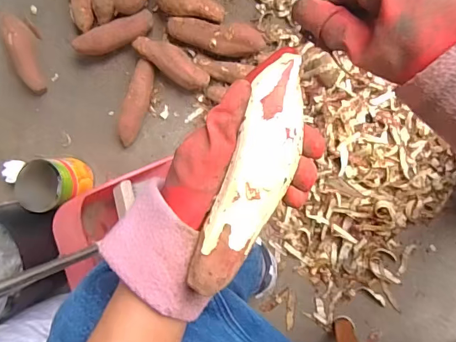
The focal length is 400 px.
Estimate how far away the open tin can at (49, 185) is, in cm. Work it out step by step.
Opposite edges: (14, 185), (93, 185)
Physical size ≈ 16.2 cm
Apparent size = 93 − 14 = 79 px
Depth = focal length × physical size ÷ apparent size = 400 × 16.2 ÷ 79 = 82.0 cm
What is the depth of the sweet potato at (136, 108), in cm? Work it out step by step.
Opposite edges: (150, 63), (122, 145)
Physical size ≈ 17.8 cm
Apparent size = √((150 − 122)² + (145 − 63)²) = 87 px
Depth = focal length × physical size ÷ apparent size = 400 × 17.8 ÷ 87 = 81.8 cm
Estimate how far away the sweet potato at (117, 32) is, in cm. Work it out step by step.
Opposite edges: (74, 49), (153, 17)
Physical size ≈ 17.4 cm
Apparent size = √((153 − 74)² + (49 − 17)²) = 85 px
Depth = focal length × physical size ÷ apparent size = 400 × 17.4 ÷ 85 = 81.9 cm
